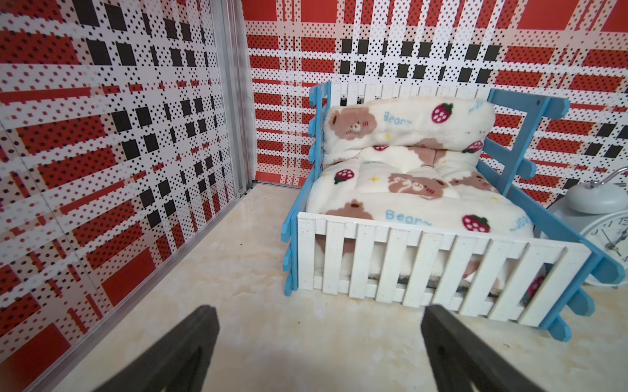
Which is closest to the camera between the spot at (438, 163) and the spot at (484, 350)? the spot at (484, 350)
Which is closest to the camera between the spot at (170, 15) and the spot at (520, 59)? the spot at (170, 15)
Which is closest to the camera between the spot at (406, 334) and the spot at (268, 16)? the spot at (406, 334)
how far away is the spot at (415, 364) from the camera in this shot 21 centimetres
